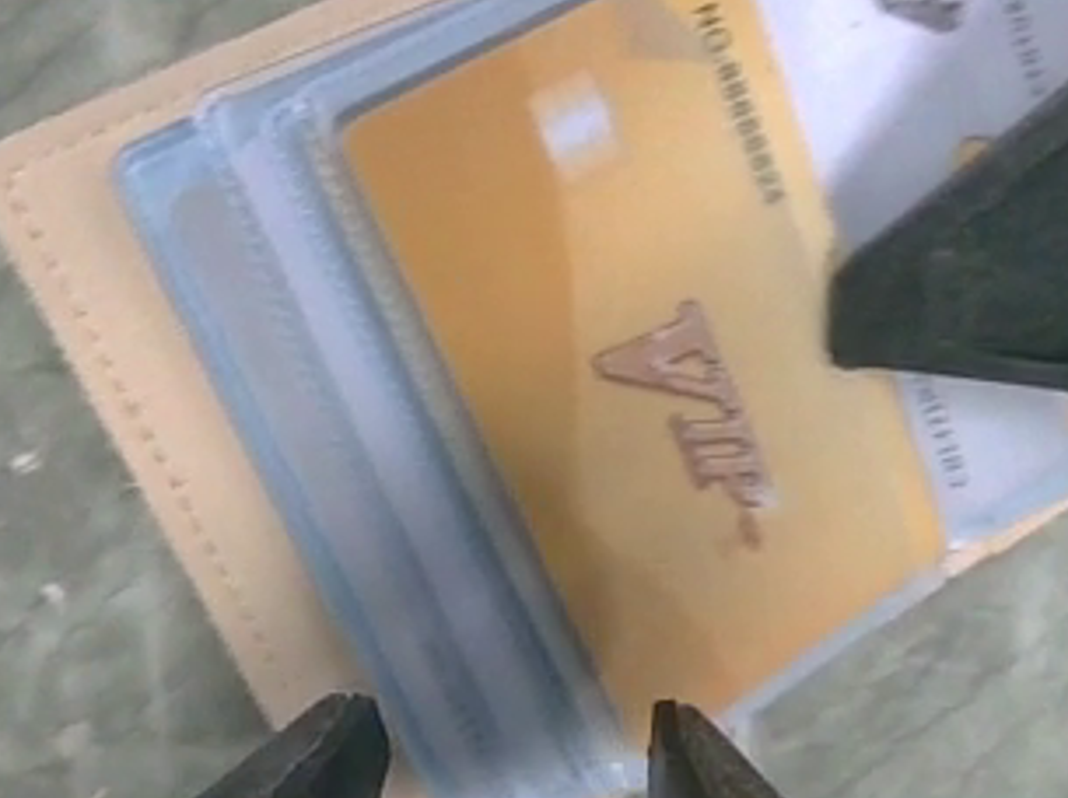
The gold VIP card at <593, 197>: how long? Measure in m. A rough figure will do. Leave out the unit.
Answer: 0.09
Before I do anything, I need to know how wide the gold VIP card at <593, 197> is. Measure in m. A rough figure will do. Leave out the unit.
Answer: 0.05
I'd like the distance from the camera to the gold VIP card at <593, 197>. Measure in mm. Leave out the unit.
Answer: 164
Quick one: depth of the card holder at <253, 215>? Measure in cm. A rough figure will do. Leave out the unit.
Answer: 15
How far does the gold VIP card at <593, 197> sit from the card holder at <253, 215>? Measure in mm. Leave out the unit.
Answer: 40
